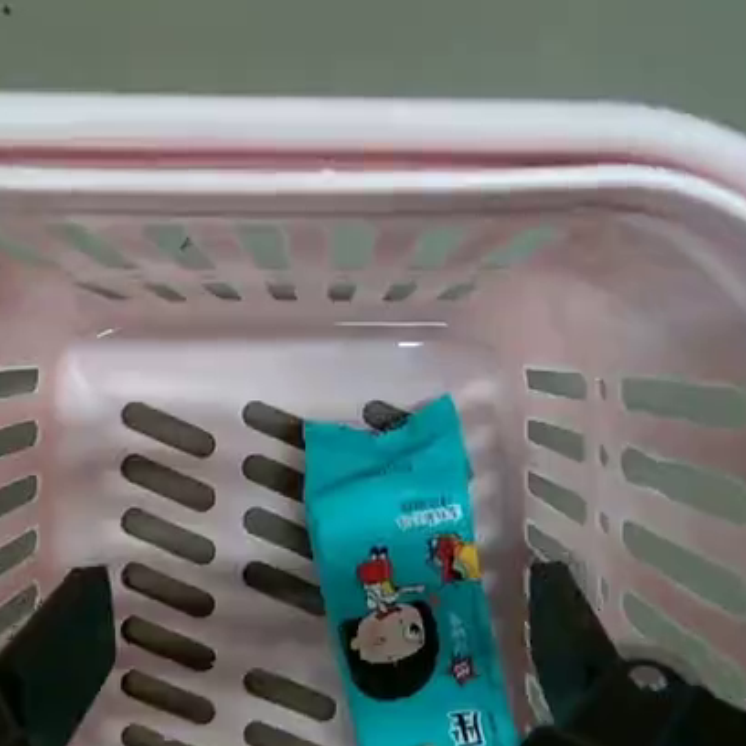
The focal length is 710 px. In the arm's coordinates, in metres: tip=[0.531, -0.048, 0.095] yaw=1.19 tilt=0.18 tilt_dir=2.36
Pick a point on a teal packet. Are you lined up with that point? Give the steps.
Teal packet: pixel (390, 518)
Where the gripper would land: (325, 508)
Error right in the image ≈ 0.019 m
Error up in the image ≈ -0.003 m
Image right, in the arm's axes = (cos(yaw), sin(yaw)) = (cos(1.19), sin(1.19)) = (0.372, 0.928)
Image up, in the arm's axes = (-sin(yaw), cos(yaw)) = (-0.928, 0.372)
Move = error right × image right + error up × image up = 0.019 × (0.372, 0.928) + (-0.003) × (-0.928, 0.372) = (0.010, 0.017) m
New position = tip + move = (0.531, -0.048) + (0.010, 0.017) = (0.541, -0.031) m
Distance to move = √(0.010² + 0.017²) = 0.01972 m
Lined up (within 0.02 m)? 0.01972 < 0.02, so yes
